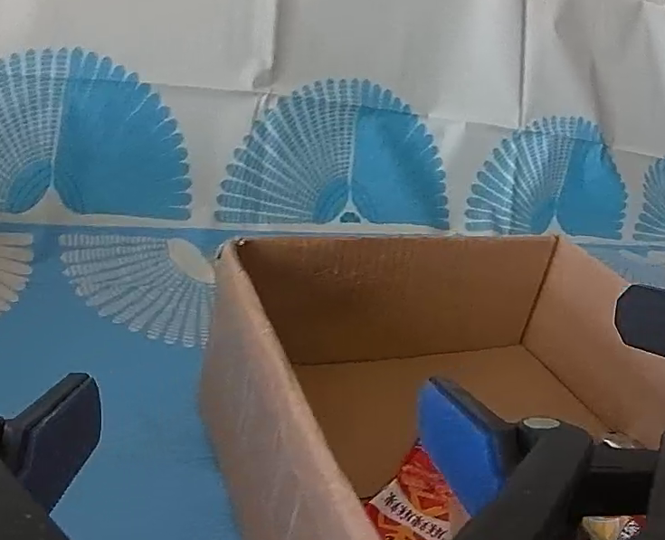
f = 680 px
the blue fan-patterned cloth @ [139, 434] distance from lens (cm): 43.2
